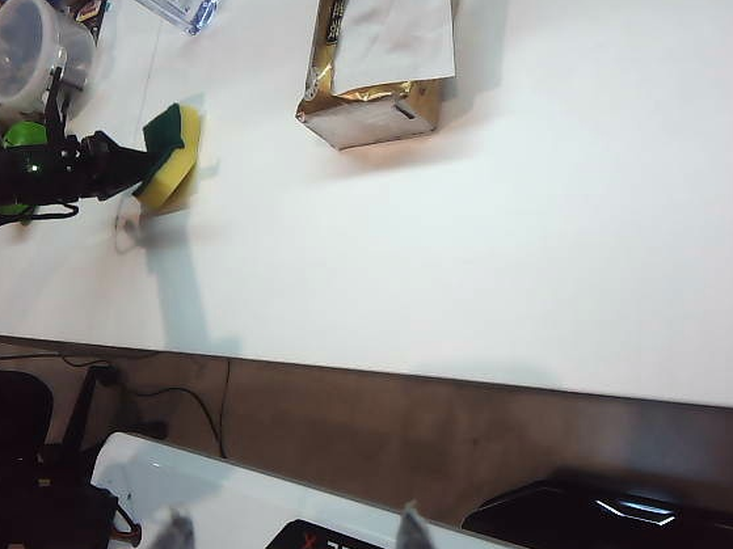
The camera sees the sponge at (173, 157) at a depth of 62.4 cm.
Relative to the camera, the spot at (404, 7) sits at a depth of 40.7 cm.
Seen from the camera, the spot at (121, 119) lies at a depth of 78.2 cm.
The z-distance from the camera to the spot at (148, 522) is 52.8 cm.
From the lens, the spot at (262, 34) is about 61.6 cm away.
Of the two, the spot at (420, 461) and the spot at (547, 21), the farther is the spot at (420, 461).
